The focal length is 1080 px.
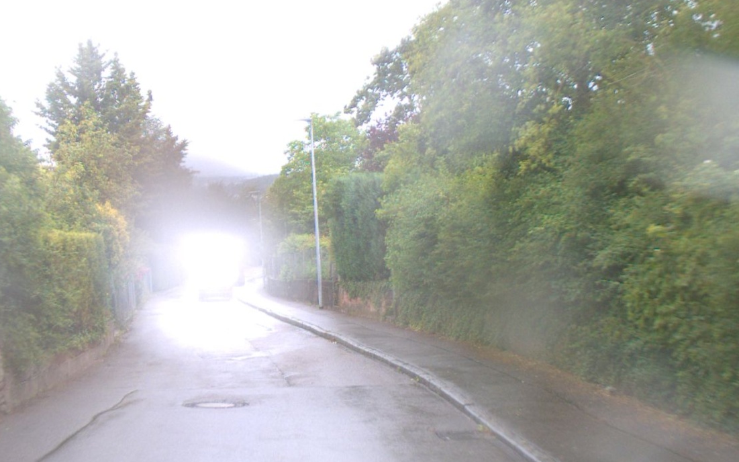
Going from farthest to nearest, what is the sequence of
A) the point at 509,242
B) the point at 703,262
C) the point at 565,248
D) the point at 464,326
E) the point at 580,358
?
the point at 464,326 > the point at 509,242 > the point at 580,358 > the point at 565,248 > the point at 703,262

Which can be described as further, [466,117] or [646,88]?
[466,117]

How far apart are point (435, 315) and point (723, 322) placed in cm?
1344

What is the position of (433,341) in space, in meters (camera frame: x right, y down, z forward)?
(1.18, 1.92, 19.77)

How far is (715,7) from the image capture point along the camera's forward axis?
9.07 m

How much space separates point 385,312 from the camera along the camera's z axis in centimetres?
2659

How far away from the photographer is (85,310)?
17312 millimetres

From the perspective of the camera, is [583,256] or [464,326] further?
[464,326]

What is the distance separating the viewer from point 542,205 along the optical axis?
541 inches

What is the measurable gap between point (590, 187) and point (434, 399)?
3257mm

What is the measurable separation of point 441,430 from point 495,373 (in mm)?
3648

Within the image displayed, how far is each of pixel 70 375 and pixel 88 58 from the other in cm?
6660

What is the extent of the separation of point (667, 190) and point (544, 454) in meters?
2.81

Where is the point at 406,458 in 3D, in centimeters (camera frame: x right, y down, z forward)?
(30, 175, 873)

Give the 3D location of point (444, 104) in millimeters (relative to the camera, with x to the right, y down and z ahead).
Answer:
(932, -1518, 13749)

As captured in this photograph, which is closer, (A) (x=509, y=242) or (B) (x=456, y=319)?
(A) (x=509, y=242)

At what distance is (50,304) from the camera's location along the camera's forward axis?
13792 millimetres

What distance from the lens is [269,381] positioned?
15293mm

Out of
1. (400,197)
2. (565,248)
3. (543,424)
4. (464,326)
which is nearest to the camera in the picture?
(543,424)

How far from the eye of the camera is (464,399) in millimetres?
11789

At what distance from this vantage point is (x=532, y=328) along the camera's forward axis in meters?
15.2

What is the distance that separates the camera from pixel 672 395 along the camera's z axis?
10.1 m

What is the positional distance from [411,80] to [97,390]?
5.86m
